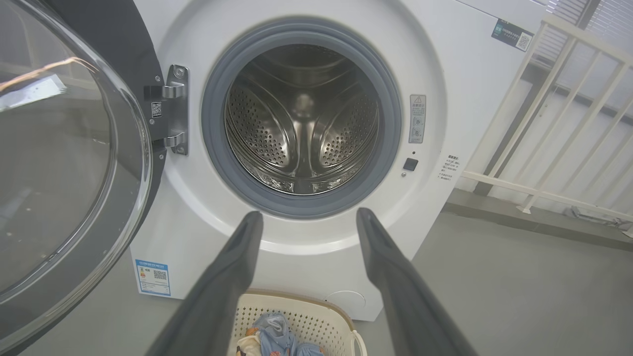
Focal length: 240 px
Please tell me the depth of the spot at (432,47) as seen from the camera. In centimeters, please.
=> 34.3 cm.
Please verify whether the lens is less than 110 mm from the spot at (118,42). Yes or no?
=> No.
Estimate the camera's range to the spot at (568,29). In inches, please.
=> 40.6 in.
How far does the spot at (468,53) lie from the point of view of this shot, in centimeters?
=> 34.6 cm.
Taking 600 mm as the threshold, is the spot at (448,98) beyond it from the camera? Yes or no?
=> No.
